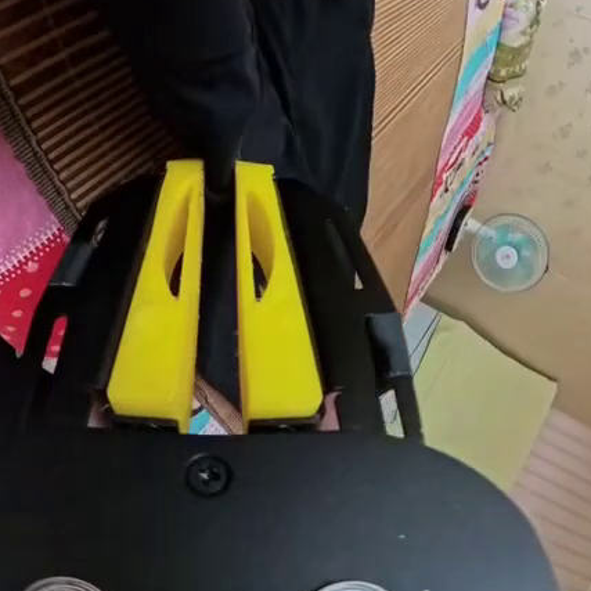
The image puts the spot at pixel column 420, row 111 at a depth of 65.6 centimetres.
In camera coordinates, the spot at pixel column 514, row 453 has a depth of 243.3 centimetres.
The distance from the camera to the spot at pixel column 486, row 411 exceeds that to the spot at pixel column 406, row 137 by 186.8 centimetres.
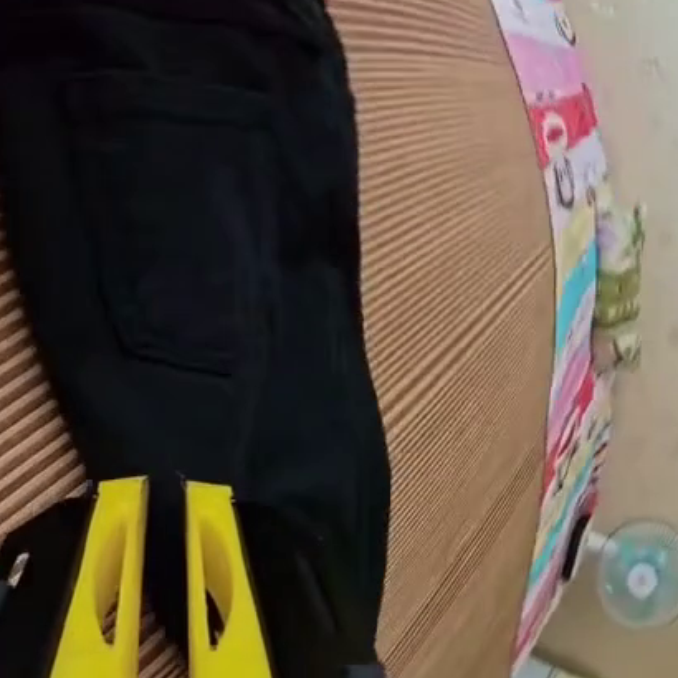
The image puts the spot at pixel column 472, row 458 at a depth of 55.5 centimetres.
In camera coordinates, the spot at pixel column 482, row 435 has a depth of 57.1 centimetres.
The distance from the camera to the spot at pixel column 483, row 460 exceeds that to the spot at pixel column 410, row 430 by 18.1 centimetres.
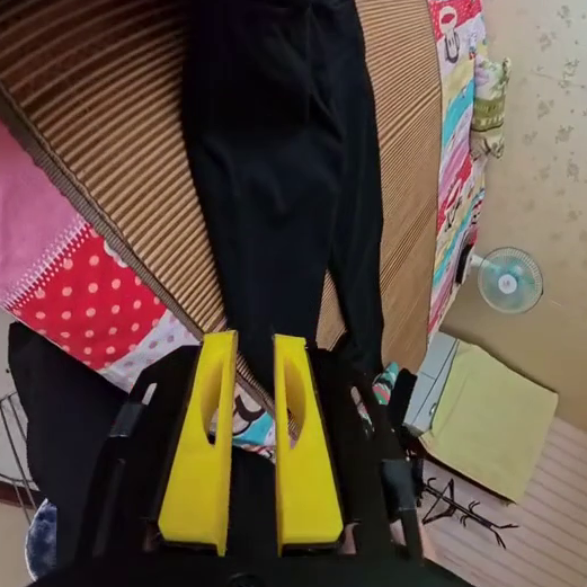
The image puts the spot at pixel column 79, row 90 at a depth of 18.1 centimetres.
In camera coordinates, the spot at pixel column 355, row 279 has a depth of 61.8 centimetres.
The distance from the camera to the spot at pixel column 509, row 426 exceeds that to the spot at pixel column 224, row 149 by 179.9 centimetres.
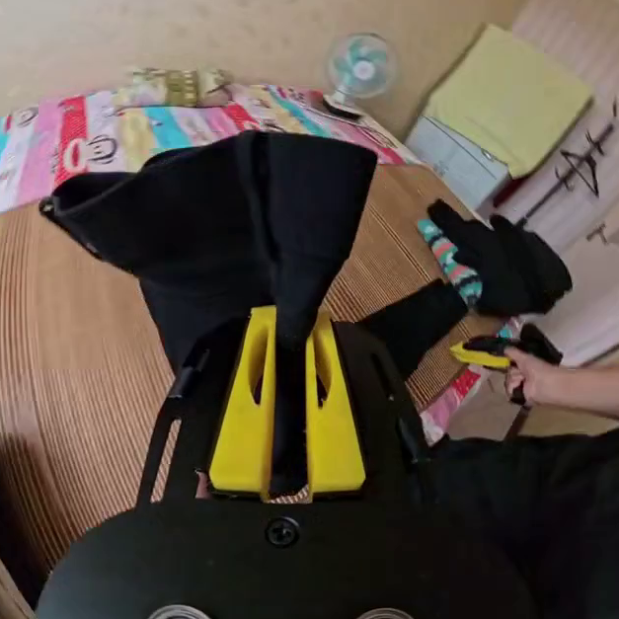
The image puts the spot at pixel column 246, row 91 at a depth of 109.4 centimetres.
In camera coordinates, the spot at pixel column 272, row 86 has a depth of 120.7 centimetres.
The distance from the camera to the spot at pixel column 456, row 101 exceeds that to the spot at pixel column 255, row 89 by 50.7 centimetres.
